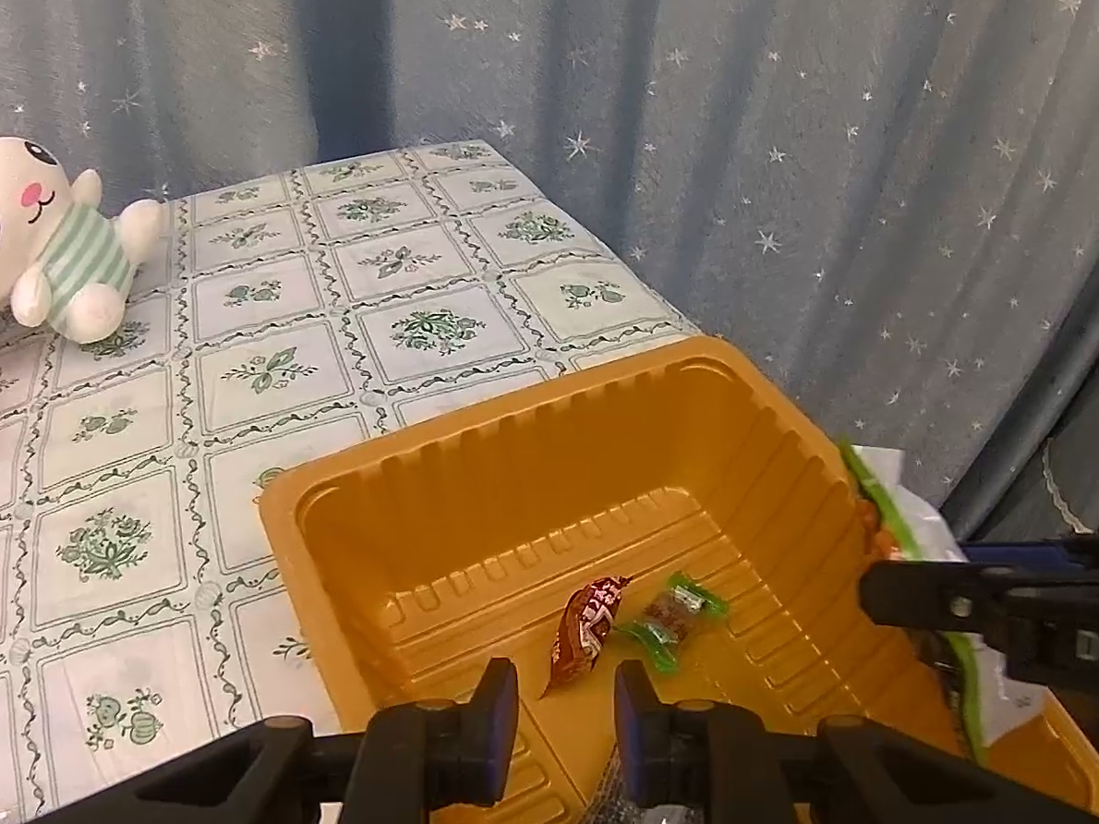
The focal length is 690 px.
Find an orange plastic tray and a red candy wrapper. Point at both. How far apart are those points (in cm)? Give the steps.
Orange plastic tray: at (431, 550), depth ≈ 27.7 cm
Red candy wrapper: at (590, 612), depth ≈ 26.3 cm
Gap across the image ≈ 6.8 cm
Depth gap = 27.7 − 26.3 = 1.4 cm
Distance = √(gap across the image² + depth gap²) = √(6.8² + 1.4²) = 6.9 cm
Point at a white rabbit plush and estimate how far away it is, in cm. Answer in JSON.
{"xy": [11, 228], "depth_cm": 27.8}
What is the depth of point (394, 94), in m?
0.57
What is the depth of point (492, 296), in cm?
41.5
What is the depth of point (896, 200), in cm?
82.7
